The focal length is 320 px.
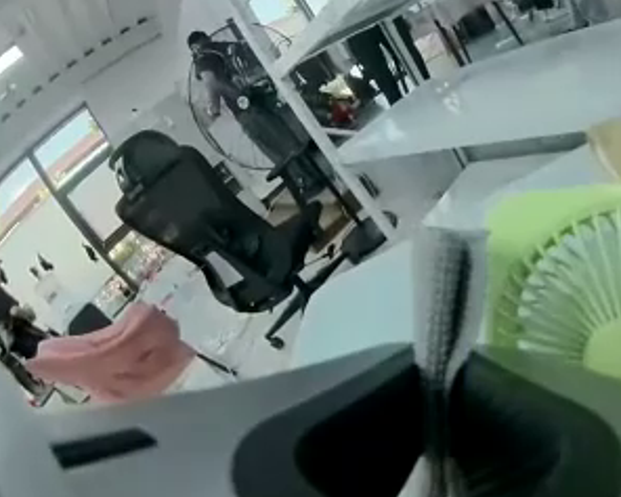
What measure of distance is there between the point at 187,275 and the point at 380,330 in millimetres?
3746

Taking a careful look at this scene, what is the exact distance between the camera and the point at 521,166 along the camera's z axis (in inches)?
42.81

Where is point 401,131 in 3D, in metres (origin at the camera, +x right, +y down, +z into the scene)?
(0.247, -0.336, 0.836)

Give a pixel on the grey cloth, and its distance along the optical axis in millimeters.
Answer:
(441, 284), 80 millimeters

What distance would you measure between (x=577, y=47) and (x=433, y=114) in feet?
1.462

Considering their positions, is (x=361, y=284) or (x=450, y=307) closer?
(x=450, y=307)

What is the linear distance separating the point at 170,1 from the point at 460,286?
420.8 centimetres

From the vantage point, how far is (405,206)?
1968 millimetres

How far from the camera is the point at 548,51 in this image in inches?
22.89

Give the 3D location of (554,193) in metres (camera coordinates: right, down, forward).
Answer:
(0.090, -0.018, 0.093)

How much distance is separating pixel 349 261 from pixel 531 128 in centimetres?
150.3

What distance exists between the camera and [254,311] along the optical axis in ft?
4.762

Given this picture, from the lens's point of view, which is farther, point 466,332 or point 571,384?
point 466,332

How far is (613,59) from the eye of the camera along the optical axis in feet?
1.105

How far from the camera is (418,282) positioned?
3.47 inches

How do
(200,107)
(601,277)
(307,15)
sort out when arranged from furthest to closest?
(307,15) > (200,107) > (601,277)

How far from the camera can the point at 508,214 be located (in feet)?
0.371

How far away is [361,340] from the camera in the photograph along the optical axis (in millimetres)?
315
